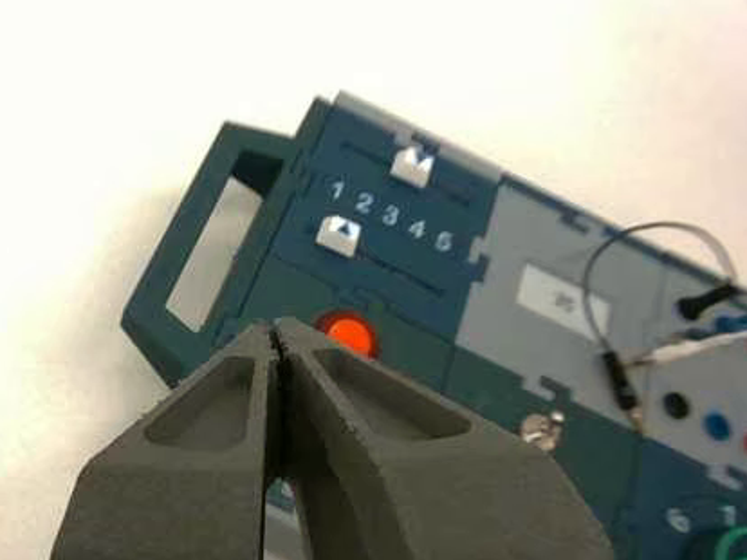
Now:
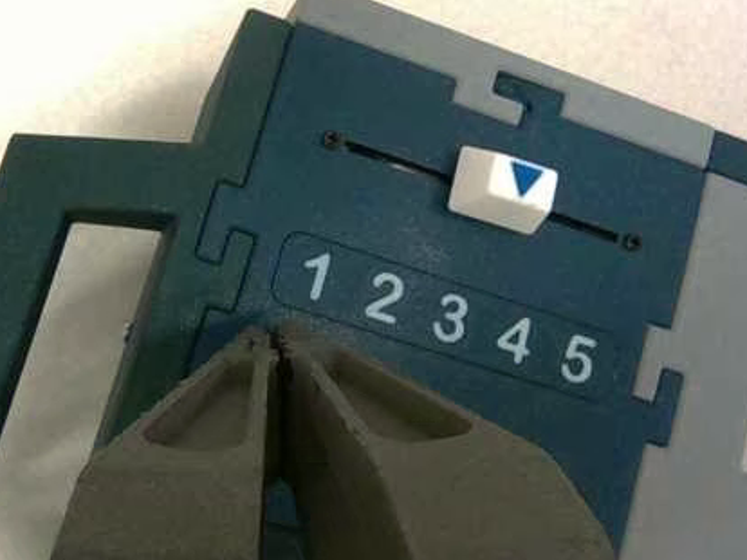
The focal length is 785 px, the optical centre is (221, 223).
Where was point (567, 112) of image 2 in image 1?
[440, 152]
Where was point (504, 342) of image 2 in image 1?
[412, 229]
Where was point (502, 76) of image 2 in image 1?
[415, 135]
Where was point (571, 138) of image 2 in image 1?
[442, 161]
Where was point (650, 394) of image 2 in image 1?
[474, 261]
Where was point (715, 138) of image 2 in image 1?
[503, 172]
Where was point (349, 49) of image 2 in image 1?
[354, 115]
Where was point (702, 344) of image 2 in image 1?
[498, 247]
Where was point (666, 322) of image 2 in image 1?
[482, 234]
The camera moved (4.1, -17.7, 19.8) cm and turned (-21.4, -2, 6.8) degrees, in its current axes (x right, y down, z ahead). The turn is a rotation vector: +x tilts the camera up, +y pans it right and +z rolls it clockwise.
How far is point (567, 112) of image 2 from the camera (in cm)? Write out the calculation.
Match in image 1: (440, 152)
Lens distortion: small
With the camera's turn undone = (440, 152) rotated by (21.4, 2, -6.8) degrees = (468, -204)
Shift in y = -204 - 112 = -316 px
Pixels from centre = -204 - 223 = -427 px
Depth = (focal length · move down - pixels from centre · move ahead) / shift = (785 · (-17.7) - (-427) · 19.8) / (-316) = (-13894.5 - (-8454.6)) / (-316) = -5439.9 / (-316) = 17.2 cm
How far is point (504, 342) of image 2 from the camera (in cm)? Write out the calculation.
Match in image 1: (412, 229)
Lens distortion: small
With the camera's turn undone = (412, 229) rotated by (21.4, 2, -6.8) degrees = (438, -106)
Shift in y = -106 - 342 = -448 px
Pixels from centre = -106 - 223 = -329 px
Depth = (focal length · move down - pixels from centre · move ahead) / shift = (785 · (-17.7) - (-329) · 19.8) / (-448) = (-13894.5 - (-6514.2)) / (-448) = -7380.3 / (-448) = 16.5 cm
